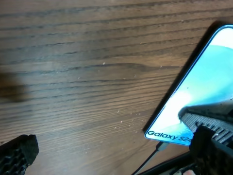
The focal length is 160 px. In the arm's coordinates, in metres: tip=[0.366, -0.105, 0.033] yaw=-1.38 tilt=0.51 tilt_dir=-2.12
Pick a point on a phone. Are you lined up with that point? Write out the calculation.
Phone: at (213, 80)
Going straight down, the gripper lands at: (87, 94)
Offset right in the image ≈ 0.120 m
Offset up in the image ≈ -0.010 m, ignoring height (the point only appears above the landing spot because of the viewpoint)
Image right, in the arm's axes = (cos(yaw), sin(yaw)) = (cos(-1.38), sin(-1.38)) = (0.190, -0.982)
Image up, in the arm's axes = (-sin(yaw), cos(yaw)) = (0.982, 0.190)
Move = offset right × image right + offset up × image up = 0.120 × (0.190, -0.982) + (-0.010) × (0.982, 0.190) = (0.013, -0.120) m
New position = tip + move = (0.366, -0.105) + (0.013, -0.120) = (0.379, -0.225) m
Length of the move = √(0.013² + (-0.120)²) = 0.121 m
Lined up (within 0.02 m)? 0.121 ≥ 0.02, so no
